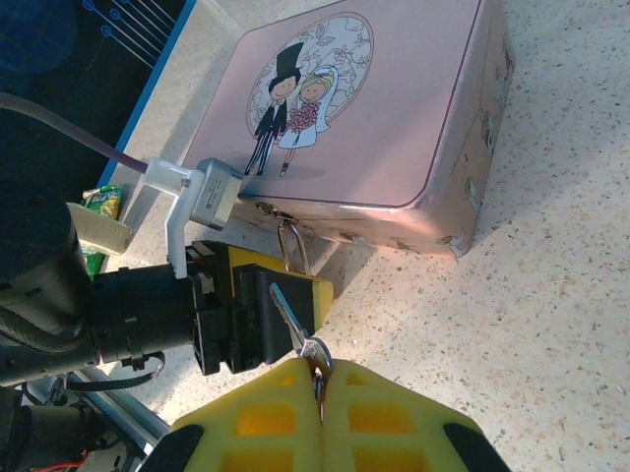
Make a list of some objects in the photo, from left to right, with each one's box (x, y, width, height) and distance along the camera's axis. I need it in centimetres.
1. green snack packet: [81, 185, 41, 93]; 57.5 cm
2. pink metal box: [185, 0, 329, 257]; 24.0 cm

